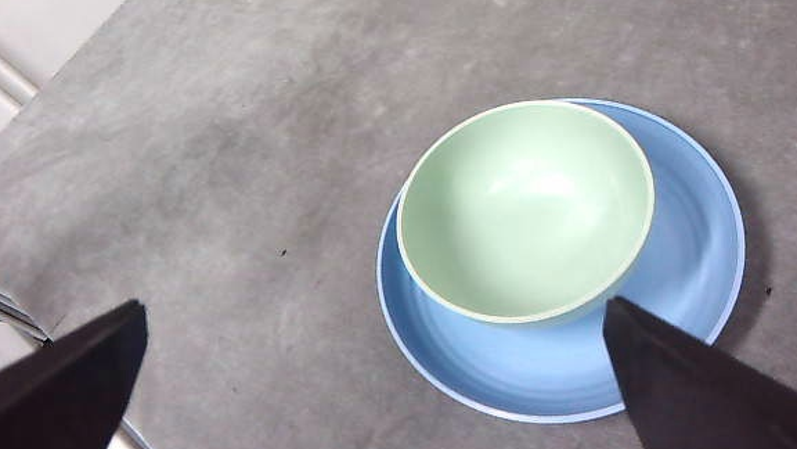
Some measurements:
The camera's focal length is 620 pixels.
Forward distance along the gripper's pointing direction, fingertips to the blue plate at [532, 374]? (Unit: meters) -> about 0.167 meters
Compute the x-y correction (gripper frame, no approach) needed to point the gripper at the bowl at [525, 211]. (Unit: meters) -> right: 0.093 meters, down: 0.093 meters
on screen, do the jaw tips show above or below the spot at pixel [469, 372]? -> above
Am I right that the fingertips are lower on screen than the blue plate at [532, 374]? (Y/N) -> N
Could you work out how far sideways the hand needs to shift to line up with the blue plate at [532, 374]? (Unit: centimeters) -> right: 8.3 centimeters
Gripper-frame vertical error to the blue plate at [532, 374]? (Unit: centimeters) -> down: 15.1 centimeters
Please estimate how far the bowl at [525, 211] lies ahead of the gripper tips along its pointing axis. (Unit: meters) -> about 0.248 meters
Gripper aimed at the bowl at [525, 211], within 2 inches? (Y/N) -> N
